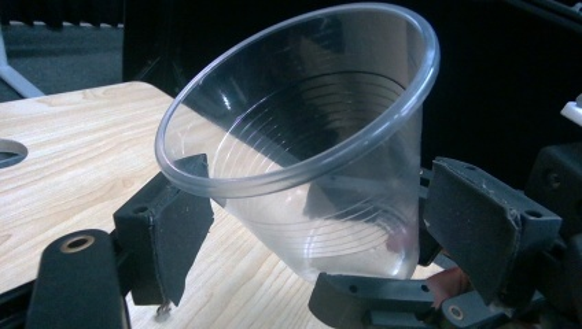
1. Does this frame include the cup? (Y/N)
Y.
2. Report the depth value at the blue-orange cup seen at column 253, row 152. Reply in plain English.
I'd need a view that shows the blue-orange cup, and this one doesn't.
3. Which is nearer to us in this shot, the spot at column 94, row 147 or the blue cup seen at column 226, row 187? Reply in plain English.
The camera can't see the blue cup from here.
